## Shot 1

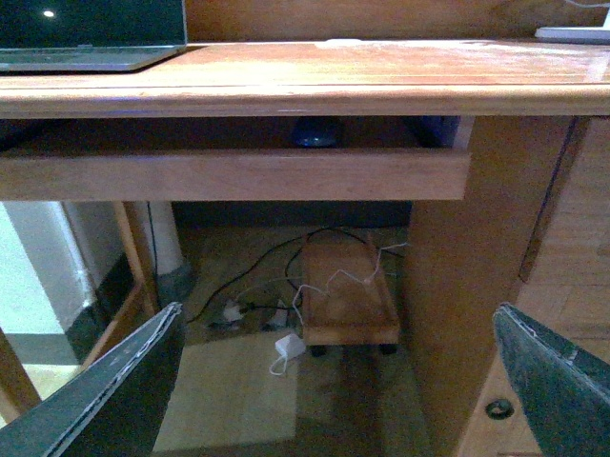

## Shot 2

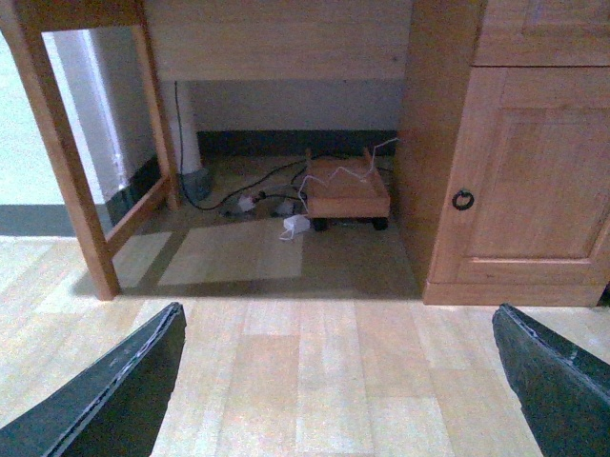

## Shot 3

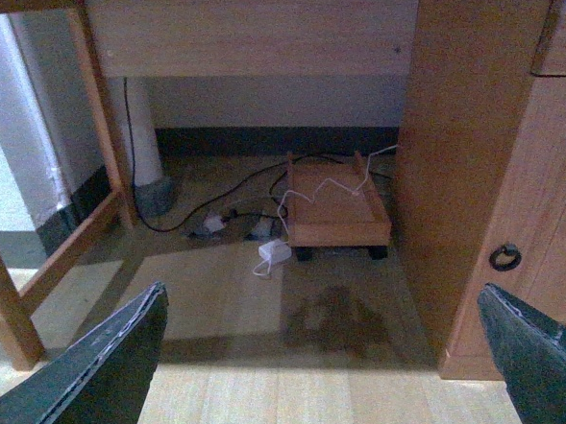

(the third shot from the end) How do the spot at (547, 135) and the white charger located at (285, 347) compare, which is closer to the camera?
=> the spot at (547, 135)
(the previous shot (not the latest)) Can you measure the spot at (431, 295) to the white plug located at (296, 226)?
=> about 46.3cm
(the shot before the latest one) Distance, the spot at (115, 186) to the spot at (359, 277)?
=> about 76.3cm
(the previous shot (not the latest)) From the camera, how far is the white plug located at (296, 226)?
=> about 117.6cm
